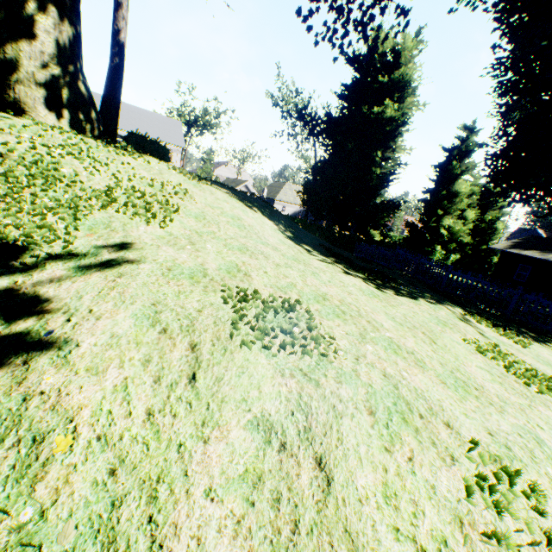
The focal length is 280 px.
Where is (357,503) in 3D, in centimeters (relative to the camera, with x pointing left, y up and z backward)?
(-57, -159, -193)

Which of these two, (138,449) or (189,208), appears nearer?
(138,449)

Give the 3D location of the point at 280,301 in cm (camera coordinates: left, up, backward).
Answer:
(-7, -37, -401)

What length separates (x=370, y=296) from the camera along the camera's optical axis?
19.3 ft

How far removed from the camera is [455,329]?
550cm

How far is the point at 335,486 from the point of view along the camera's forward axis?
1.95 metres

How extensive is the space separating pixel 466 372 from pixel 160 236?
5.26m

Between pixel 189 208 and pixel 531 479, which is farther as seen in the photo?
pixel 189 208

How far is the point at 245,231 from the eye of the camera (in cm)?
720

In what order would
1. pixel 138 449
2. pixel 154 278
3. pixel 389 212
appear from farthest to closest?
pixel 389 212, pixel 154 278, pixel 138 449

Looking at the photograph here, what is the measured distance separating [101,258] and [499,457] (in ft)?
16.0

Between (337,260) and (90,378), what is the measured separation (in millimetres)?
7478

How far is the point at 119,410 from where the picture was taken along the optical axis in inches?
79.4

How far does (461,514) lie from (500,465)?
0.77 m

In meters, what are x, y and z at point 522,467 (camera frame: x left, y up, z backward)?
(-2.19, -1.71, -2.46)

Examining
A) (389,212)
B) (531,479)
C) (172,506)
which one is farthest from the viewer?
(389,212)

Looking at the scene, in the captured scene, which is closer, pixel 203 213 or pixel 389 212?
pixel 203 213

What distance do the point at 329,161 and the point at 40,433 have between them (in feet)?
128

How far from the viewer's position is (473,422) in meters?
2.81

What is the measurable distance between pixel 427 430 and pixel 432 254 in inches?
1309

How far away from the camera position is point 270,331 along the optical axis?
3080mm

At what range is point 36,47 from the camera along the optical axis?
270 inches

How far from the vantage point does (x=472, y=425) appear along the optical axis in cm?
276
